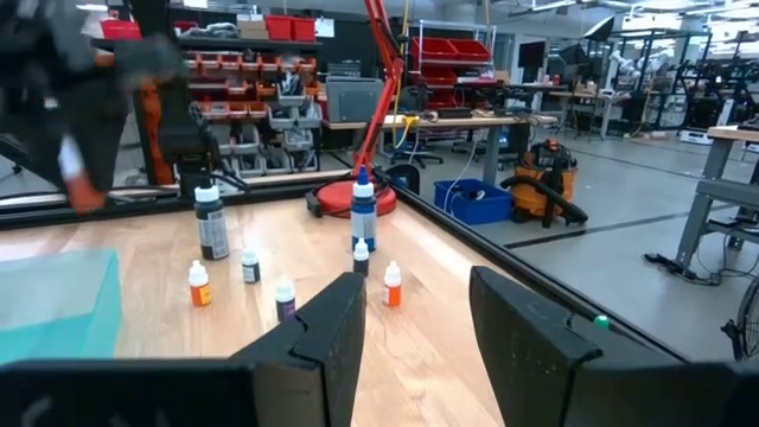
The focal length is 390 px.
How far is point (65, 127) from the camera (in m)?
0.258
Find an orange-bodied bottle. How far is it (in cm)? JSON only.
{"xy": [391, 292], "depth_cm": 41.0}
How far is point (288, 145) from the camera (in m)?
2.315
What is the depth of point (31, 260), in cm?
35.7
